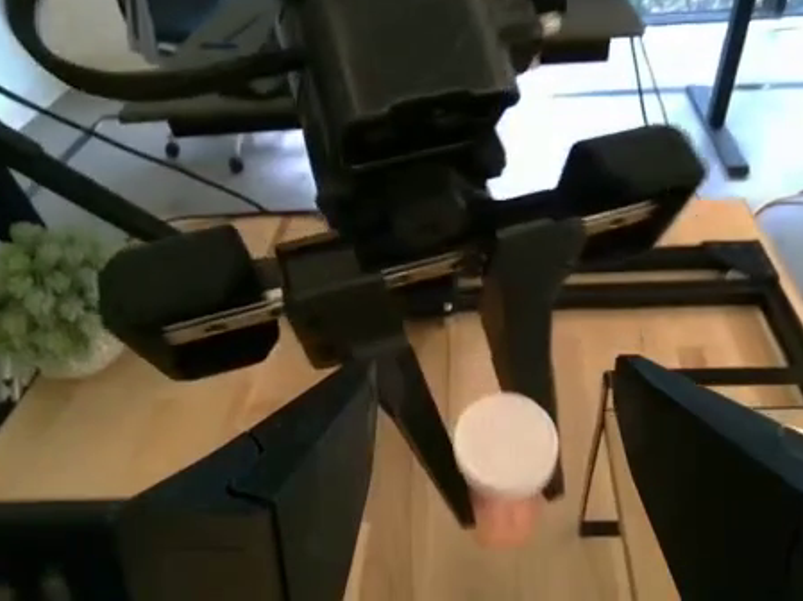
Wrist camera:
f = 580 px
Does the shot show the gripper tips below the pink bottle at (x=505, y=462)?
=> No.
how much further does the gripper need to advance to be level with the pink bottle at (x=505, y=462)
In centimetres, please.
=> Roughly 3.7 cm.
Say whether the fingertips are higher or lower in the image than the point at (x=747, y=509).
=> Higher.
